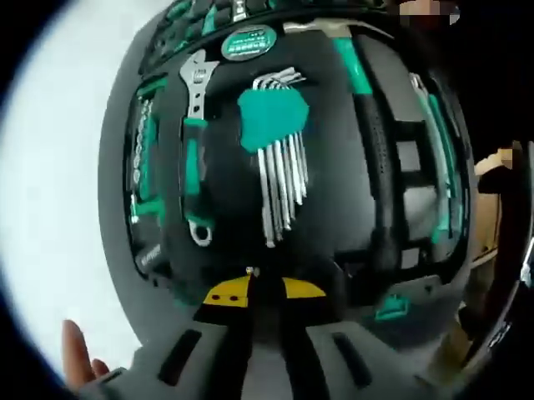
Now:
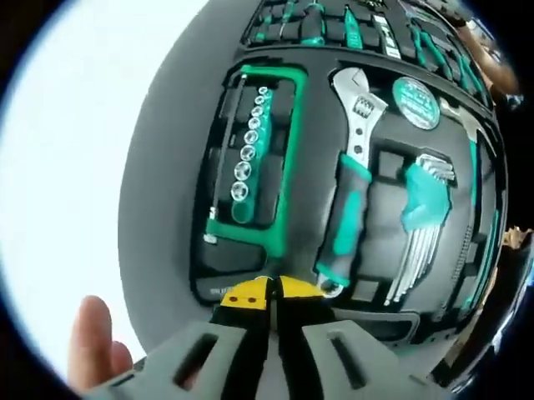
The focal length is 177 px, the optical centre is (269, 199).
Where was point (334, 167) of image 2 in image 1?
[179, 132]
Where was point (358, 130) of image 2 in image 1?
[197, 94]
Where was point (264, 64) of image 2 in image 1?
[149, 83]
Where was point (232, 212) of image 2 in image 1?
[140, 193]
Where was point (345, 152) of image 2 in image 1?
[186, 116]
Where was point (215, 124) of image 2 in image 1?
[127, 138]
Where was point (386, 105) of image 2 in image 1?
[218, 62]
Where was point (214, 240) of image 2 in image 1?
[137, 219]
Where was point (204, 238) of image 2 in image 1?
[132, 221]
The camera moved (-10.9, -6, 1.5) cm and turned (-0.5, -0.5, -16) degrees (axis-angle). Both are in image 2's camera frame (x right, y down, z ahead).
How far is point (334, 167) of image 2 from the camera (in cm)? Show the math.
In image 1: (179, 132)
Lens distortion: too large to triangulate
Depth ≈ 12.5 cm
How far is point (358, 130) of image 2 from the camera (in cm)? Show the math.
In image 1: (197, 94)
Lens distortion: too large to triangulate
Depth ≈ 12.0 cm
